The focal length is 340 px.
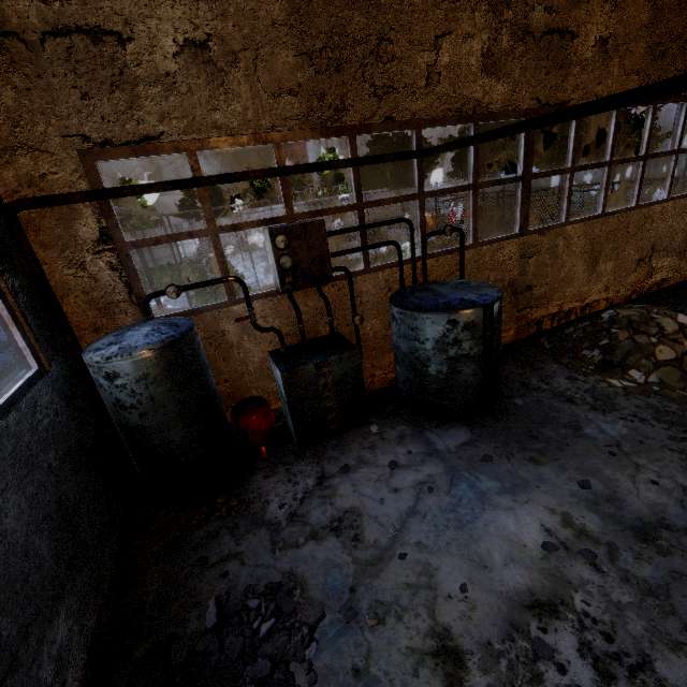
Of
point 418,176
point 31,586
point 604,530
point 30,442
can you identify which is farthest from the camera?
point 418,176

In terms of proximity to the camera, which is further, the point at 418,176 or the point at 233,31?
the point at 418,176

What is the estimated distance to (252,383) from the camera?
6.49m

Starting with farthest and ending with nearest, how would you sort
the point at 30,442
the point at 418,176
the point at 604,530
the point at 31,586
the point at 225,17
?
the point at 418,176 → the point at 225,17 → the point at 604,530 → the point at 30,442 → the point at 31,586

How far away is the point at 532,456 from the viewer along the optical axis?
5289 millimetres

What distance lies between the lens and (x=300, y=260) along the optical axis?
18.6 ft

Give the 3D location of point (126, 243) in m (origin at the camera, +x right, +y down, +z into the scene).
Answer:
(-3.20, -1.48, 5.06)

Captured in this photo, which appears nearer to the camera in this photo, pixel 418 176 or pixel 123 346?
pixel 123 346

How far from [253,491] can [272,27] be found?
6870 millimetres

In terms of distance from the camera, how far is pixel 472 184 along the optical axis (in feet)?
22.9

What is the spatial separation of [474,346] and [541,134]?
22.1m

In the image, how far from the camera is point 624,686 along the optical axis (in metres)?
2.89

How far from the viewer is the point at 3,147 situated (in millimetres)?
4234

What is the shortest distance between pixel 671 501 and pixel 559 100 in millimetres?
7557

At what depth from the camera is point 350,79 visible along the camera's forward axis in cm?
548

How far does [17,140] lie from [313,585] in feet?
21.3

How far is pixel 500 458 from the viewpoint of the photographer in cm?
534

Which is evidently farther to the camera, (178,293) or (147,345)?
(178,293)

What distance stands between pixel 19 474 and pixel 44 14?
16.9ft

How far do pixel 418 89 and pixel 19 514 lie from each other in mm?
7790

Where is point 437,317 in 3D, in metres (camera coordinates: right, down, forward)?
(1.51, -0.42, 5.54)

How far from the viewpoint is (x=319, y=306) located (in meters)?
6.51

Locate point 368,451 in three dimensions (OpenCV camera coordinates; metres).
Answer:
(0.43, 1.86, 5.91)
